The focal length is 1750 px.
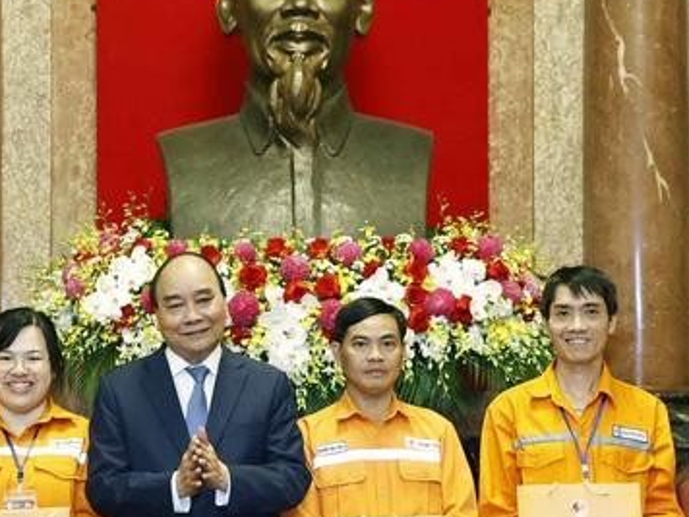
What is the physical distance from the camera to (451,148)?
25.9 feet

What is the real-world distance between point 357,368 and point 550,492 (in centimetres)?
64

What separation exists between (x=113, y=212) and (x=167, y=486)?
3.34 metres

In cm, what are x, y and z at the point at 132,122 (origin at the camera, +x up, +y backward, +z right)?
(61, -788, -96)

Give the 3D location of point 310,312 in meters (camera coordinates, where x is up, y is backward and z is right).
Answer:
(-0.18, -5.97, -0.12)

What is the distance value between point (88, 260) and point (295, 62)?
3.79 feet

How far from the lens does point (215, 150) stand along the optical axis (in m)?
7.01

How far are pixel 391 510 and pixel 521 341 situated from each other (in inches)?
51.7

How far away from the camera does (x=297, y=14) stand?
6.86 meters

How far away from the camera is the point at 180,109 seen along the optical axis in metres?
7.85

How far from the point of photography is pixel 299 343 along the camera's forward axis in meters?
5.90

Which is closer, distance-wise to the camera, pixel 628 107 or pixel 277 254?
pixel 277 254

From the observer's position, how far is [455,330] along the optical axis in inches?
237

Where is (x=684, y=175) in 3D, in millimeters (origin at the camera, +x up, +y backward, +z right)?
(352, -7507, 1434)

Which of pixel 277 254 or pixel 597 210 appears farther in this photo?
pixel 597 210

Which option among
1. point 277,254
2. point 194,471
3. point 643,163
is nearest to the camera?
point 194,471

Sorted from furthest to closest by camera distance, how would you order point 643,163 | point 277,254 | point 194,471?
point 643,163, point 277,254, point 194,471

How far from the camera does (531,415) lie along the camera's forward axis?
16.8ft

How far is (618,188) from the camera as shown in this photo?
24.4ft

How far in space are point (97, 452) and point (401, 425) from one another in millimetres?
881

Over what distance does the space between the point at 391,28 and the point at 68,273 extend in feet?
7.27

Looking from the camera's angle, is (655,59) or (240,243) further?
(655,59)

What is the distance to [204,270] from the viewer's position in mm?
4907
